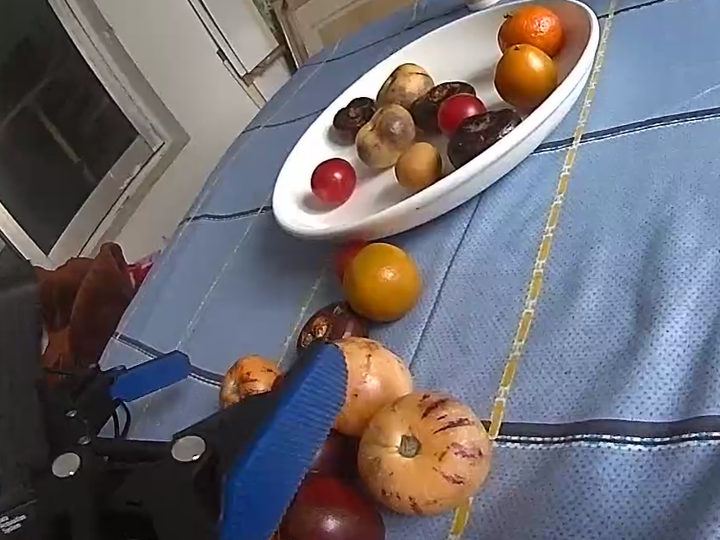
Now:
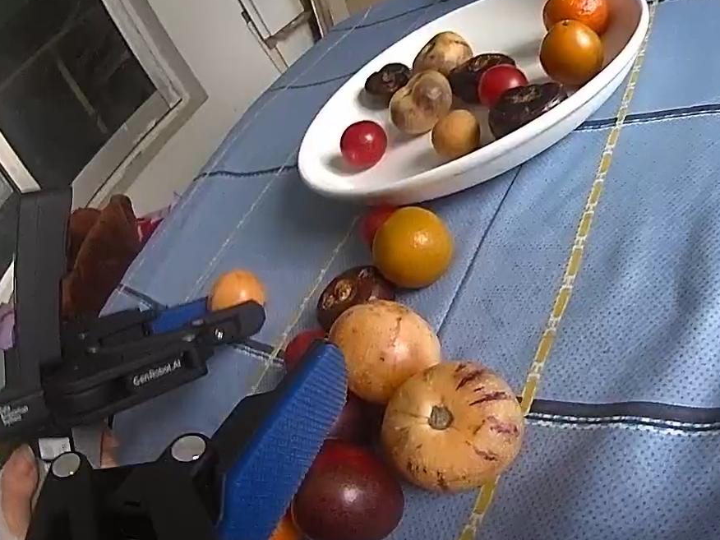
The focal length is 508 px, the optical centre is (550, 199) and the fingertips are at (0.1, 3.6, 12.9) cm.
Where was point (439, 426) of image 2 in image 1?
[408, 454]
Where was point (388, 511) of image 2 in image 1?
[369, 538]
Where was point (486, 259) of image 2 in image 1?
[452, 289]
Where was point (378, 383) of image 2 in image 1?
[353, 417]
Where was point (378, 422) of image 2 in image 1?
[354, 453]
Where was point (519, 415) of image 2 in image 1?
[485, 439]
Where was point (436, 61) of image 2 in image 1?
[398, 94]
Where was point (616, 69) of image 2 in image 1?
[568, 88]
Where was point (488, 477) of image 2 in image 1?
[459, 500]
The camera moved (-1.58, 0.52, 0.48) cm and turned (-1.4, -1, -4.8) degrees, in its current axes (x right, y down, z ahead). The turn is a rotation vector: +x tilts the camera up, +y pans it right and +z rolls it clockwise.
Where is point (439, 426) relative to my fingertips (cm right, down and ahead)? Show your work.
Match in image 1: (408, 454)
Lens distortion: too large to triangulate
Depth by eye ~ 14.2 cm
Right of the camera ~ -3.4 cm
Down from the camera ~ 7.0 cm
From the fingertips = (right, down, depth) - fingertips = (-3.4, 7.0, 14.2) - (0.1, 3.6, 12.9) = (-3.5, 3.4, 1.3) cm
Would closing now pinch that exact spot? no
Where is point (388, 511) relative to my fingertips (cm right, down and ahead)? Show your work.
Match in image 1: (369, 538)
Lens distortion: too large to triangulate
Depth by eye ~ 13.6 cm
Right of the camera ~ -5.3 cm
Down from the camera ~ 10.1 cm
From the fingertips = (right, down, depth) - fingertips = (-5.3, 10.1, 13.6) - (0.1, 3.6, 12.9) = (-5.4, 6.5, 0.7) cm
Would closing now pinch that exact spot? no
